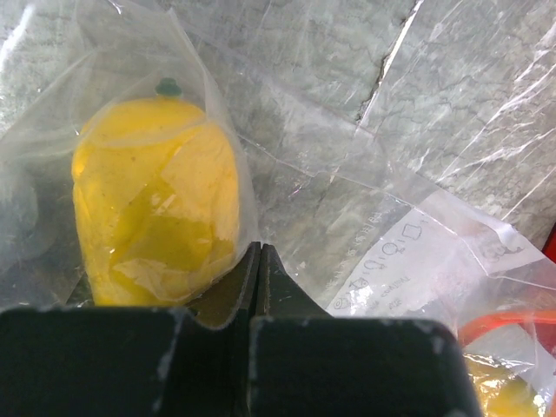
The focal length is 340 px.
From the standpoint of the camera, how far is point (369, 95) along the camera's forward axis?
14.6cm

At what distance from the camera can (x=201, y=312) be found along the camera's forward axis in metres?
0.076

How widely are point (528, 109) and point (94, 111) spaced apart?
229mm

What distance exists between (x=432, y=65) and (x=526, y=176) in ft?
0.492

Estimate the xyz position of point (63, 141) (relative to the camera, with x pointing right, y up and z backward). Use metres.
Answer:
(-0.067, 0.022, -0.106)

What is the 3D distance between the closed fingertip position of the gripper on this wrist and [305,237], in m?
0.036

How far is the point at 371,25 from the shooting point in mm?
128

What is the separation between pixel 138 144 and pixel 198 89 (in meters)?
0.035

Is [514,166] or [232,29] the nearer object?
[232,29]

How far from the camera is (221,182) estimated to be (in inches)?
4.10

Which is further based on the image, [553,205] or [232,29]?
[553,205]

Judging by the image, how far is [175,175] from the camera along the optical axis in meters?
0.093

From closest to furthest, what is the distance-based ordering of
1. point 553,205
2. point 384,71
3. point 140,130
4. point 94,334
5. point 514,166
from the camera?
point 94,334 → point 140,130 → point 384,71 → point 514,166 → point 553,205

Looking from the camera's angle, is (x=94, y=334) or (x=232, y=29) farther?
(x=232, y=29)

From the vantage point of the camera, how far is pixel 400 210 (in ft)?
0.658

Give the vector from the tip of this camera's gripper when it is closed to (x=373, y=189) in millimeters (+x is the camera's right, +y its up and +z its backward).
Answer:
(58, 29, -31)

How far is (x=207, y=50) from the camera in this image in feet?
0.358

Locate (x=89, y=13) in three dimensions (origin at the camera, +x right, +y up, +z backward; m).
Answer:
(-0.051, 0.054, -0.092)

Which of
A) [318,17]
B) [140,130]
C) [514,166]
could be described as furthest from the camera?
[514,166]

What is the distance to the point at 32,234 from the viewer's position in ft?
0.385

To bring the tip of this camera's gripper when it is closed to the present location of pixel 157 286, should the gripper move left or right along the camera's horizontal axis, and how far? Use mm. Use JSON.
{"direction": "left", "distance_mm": 29}

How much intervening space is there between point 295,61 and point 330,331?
0.371 feet

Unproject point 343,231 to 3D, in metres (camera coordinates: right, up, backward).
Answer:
(0.037, -0.011, -0.189)

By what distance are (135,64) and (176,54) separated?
0.51 inches

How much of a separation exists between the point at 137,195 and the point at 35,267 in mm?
66

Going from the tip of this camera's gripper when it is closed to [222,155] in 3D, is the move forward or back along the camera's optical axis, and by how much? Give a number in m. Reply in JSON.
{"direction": "back", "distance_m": 0.046}

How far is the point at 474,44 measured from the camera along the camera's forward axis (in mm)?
155
